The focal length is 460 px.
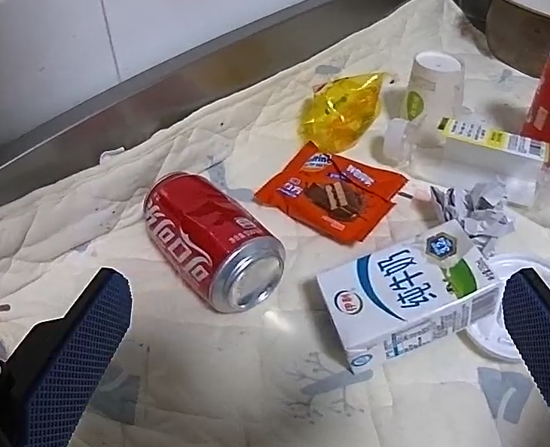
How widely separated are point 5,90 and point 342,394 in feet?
1.056

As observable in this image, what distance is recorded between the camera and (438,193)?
36.8 centimetres

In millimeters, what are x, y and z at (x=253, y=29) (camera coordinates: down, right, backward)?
(-190, -24, -432)

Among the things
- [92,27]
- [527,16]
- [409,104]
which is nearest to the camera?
[92,27]

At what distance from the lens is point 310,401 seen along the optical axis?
0.955ft

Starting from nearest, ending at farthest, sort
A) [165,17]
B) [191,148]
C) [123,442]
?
1. [123,442]
2. [165,17]
3. [191,148]

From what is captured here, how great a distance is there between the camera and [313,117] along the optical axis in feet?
1.471

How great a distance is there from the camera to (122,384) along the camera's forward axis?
0.301 metres

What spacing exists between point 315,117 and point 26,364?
15.80 inches

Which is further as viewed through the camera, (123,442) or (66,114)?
(66,114)

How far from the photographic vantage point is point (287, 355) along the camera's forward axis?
31.6cm

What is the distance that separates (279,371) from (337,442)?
64 millimetres

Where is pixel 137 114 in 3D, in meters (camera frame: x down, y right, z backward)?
(-0.088, -0.117, -0.371)

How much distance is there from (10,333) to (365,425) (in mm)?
268

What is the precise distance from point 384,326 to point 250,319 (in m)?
0.106

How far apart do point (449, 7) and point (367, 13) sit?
209 millimetres

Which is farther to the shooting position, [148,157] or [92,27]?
[148,157]

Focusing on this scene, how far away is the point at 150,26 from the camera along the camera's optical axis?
1.193 ft

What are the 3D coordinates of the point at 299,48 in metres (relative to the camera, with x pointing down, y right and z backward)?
(-0.189, 0.025, -0.479)

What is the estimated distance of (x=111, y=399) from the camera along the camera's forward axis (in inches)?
11.47

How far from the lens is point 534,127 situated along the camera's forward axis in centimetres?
40.4

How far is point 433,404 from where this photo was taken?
28.1 cm

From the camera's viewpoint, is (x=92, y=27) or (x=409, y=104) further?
(x=409, y=104)
